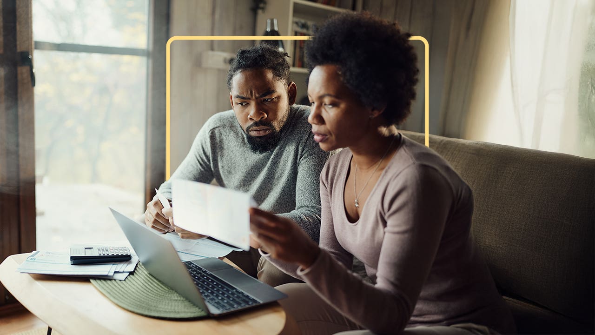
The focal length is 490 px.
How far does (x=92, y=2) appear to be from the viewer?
2293mm

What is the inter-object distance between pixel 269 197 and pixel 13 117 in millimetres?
1184

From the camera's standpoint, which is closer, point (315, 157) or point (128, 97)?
point (315, 157)

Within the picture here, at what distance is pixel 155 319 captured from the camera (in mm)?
961

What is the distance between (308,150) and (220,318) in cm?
71

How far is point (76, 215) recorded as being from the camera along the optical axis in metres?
2.40

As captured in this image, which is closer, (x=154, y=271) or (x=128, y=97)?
(x=154, y=271)

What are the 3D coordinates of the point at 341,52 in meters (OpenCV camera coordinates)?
(0.09, -0.24, 1.03)

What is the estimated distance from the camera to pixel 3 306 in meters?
2.10

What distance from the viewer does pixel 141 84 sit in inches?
100

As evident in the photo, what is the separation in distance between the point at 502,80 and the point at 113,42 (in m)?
1.84

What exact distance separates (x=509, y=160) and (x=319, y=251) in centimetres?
82

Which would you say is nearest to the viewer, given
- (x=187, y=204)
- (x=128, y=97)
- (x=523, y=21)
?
(x=187, y=204)

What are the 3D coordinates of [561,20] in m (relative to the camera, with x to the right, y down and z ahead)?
(1.00, -0.55, 1.84)

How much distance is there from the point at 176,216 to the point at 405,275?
48 centimetres

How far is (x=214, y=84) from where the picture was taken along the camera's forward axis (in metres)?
2.77

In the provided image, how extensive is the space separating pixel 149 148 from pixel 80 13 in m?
0.73

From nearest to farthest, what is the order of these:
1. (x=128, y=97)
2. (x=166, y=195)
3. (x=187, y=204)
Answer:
(x=187, y=204), (x=166, y=195), (x=128, y=97)

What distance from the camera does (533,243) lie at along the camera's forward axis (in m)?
1.32

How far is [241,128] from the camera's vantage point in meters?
1.72

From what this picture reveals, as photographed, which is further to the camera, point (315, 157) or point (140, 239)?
point (315, 157)

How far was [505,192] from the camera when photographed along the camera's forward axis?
55.4 inches

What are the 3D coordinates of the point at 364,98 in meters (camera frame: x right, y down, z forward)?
(0.14, -0.14, 1.01)
